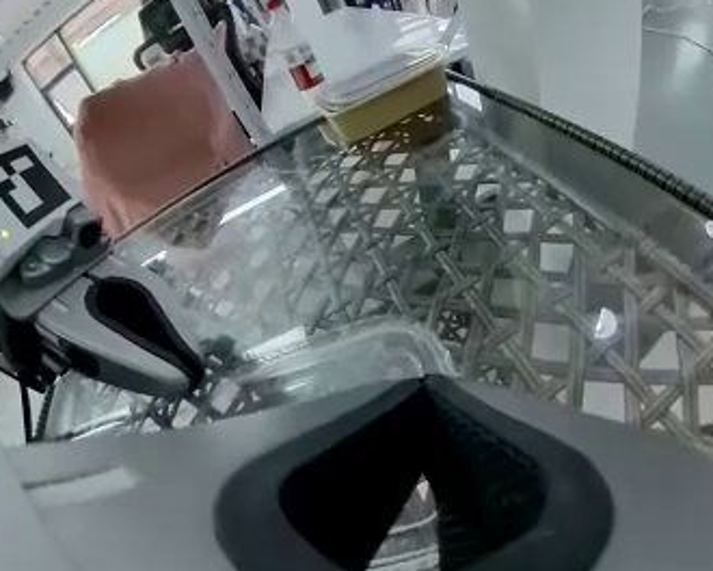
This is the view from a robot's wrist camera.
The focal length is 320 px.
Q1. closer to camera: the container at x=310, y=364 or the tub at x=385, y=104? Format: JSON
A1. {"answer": "container"}

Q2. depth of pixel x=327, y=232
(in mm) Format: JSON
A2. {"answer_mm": 299}

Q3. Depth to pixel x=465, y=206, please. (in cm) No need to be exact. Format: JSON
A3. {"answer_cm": 24}

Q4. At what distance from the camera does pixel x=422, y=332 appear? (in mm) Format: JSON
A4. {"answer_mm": 200}

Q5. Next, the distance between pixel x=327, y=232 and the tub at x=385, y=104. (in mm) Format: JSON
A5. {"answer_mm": 169}

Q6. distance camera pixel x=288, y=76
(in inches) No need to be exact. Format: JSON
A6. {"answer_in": 36}

